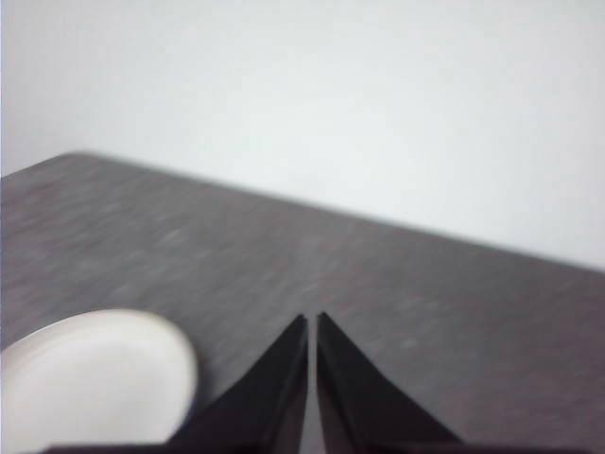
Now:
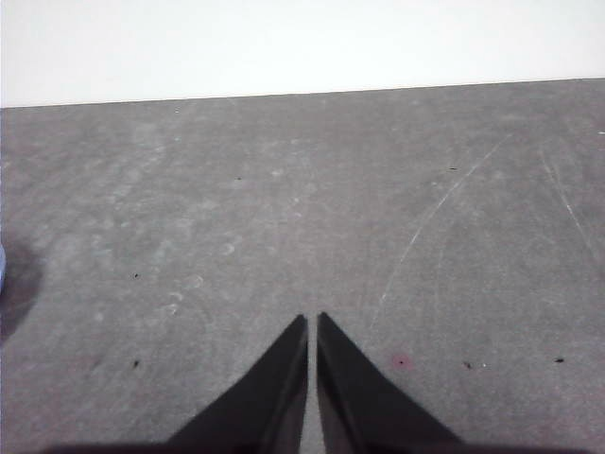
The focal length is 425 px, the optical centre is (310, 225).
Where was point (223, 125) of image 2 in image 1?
[377, 262]
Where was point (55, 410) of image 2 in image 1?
out of view
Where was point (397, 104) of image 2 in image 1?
[549, 287]
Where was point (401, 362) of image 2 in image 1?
out of view
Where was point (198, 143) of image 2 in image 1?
[352, 280]
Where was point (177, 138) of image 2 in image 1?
[336, 268]
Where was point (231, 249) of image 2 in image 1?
hidden
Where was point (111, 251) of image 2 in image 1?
hidden
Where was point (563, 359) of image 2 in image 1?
out of view
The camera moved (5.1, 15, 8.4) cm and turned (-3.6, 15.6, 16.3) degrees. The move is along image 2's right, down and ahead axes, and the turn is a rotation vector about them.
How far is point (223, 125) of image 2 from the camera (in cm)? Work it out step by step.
In image 1: (377, 262)
Lens distortion: small
With the camera's turn undone = (377, 262) rotated by (3.6, -15.6, -16.3) degrees = (266, 231)
Disparity in y = 231 − 125 = 106 px
Pixels from centre = 231 − 225 = 6 px
Depth = (focal length × move down − pixels from centre × move ahead) / disparity = (425 × 15 − 6 × 8.4) / 106 = (6375 − 50.4) / 106 = 6324.6 / 106 = 59.7 cm
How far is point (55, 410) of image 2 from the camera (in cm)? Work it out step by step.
In image 1: out of view, so can't triangulate
Depth ≈ 23.3 cm
